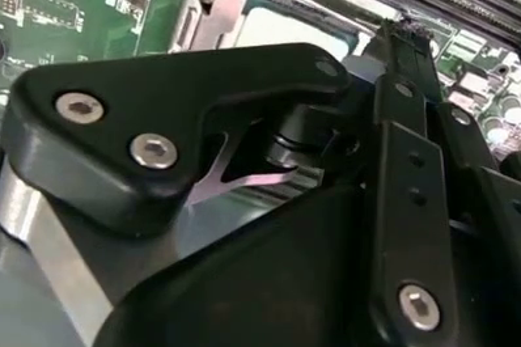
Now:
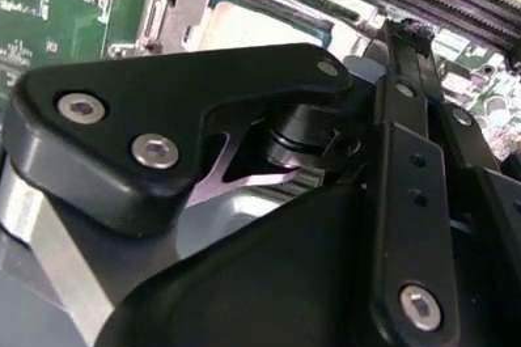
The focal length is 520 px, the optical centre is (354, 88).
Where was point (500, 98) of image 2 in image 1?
[514, 98]
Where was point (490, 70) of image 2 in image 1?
[504, 70]
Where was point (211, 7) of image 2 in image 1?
[244, 14]
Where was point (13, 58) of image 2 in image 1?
hidden
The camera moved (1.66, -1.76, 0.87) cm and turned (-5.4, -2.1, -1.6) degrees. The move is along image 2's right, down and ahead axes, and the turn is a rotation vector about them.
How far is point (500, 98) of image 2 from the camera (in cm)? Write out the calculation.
In image 1: (514, 98)
Lens distortion: small
Without the rotation = (514, 98) rotated by (5.4, 2.1, 1.6) degrees = (536, 54)
Disparity in y = 54 - 98 = -44 px
Pixels from centre = 54 - 88 = -34 px
Depth = (focal length * move down - pixels from centre * move ahead) / disparity = (520 * (-1.76) - (-34) * 0.87) / (-44) = (-915.2 - (-29.58)) / (-44) = -885.62 / (-44) = 20.1 cm
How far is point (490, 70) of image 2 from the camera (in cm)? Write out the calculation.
In image 1: (504, 70)
Lens distortion: small
Without the rotation = (504, 70) rotated by (5.4, 2.1, 1.6) degrees = (527, 25)
Disparity in y = 25 - 70 = -45 px
Pixels from centre = 25 - 88 = -63 px
Depth = (focal length * move down - pixels from centre * move ahead) / disparity = (520 * (-1.76) - (-63) * 0.87) / (-45) = (-915.2 - (-54.81)) / (-45) = -860.39 / (-45) = 19.1 cm
